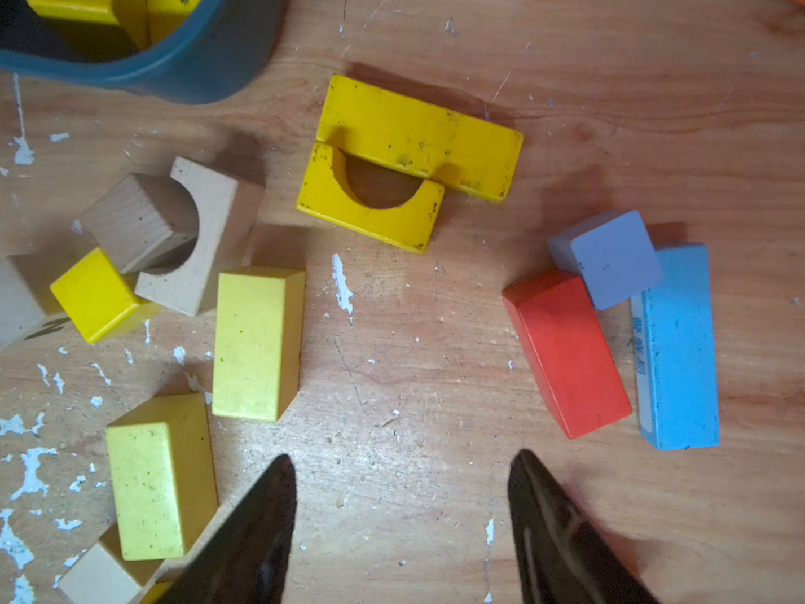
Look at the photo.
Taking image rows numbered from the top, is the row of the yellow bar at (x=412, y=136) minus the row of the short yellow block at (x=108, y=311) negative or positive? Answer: Negative.
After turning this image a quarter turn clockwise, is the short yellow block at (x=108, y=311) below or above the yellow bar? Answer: Above.
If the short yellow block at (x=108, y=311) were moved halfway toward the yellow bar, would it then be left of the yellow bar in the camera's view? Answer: Yes.
